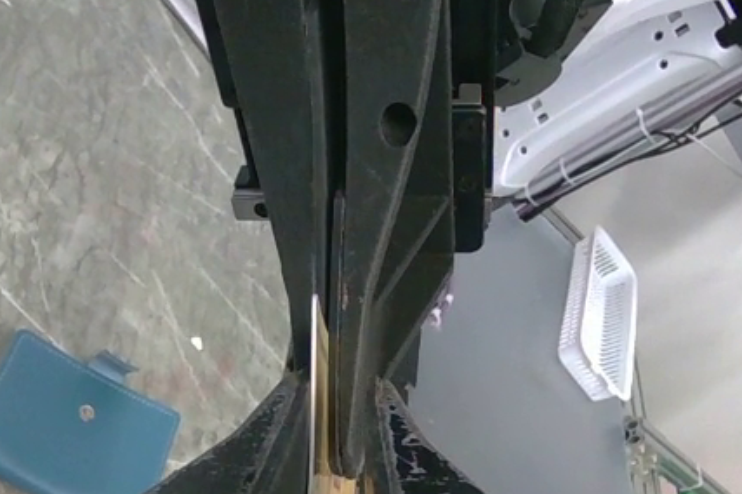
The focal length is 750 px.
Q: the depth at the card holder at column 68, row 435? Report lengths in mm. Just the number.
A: 391
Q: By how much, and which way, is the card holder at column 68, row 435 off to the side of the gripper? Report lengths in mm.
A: 153 to the left
